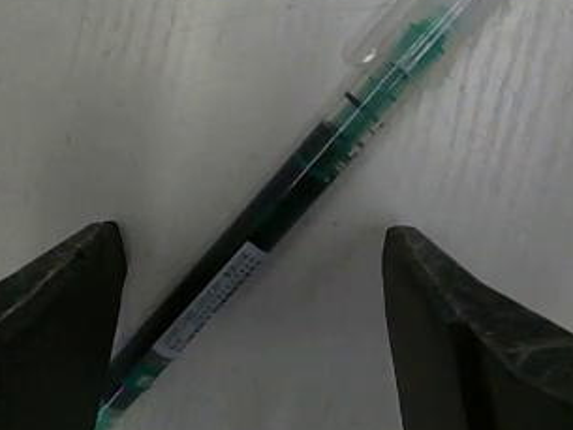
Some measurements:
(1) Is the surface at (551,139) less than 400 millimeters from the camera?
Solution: yep
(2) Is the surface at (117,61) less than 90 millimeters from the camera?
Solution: nope
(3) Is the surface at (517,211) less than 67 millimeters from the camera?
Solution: nope
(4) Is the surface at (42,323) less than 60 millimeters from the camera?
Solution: nope
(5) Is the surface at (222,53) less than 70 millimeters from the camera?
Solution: nope
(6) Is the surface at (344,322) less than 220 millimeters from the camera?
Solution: yep
